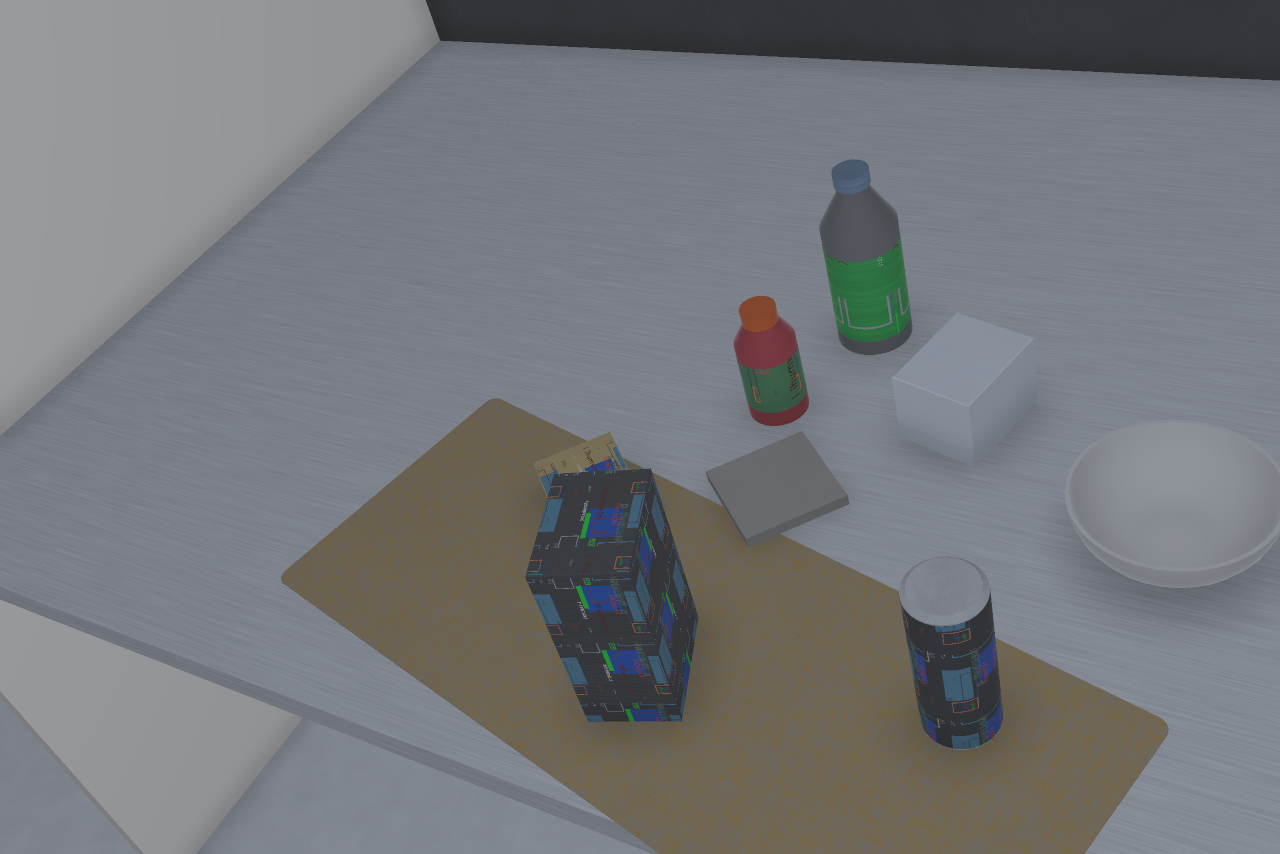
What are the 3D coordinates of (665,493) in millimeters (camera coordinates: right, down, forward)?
(21, 54, 1125)

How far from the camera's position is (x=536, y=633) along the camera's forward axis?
3.432ft

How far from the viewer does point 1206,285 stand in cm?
115.7

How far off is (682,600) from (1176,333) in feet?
1.559

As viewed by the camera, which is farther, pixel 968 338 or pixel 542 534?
pixel 968 338

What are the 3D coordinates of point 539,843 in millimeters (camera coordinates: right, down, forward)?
(-120, 499, 1653)

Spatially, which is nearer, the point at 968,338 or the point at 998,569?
the point at 998,569

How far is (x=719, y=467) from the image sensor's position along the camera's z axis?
1118 mm

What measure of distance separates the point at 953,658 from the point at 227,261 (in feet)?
3.446

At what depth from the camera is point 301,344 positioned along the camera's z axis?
55.60 inches

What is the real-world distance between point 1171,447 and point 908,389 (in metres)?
0.194

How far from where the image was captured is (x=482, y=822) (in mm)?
1694

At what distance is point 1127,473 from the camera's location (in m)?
0.999

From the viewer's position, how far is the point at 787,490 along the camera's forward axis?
1081 millimetres

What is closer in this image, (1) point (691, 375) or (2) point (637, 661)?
(2) point (637, 661)

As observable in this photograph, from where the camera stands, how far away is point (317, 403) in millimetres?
1330

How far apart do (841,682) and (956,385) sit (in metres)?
0.249
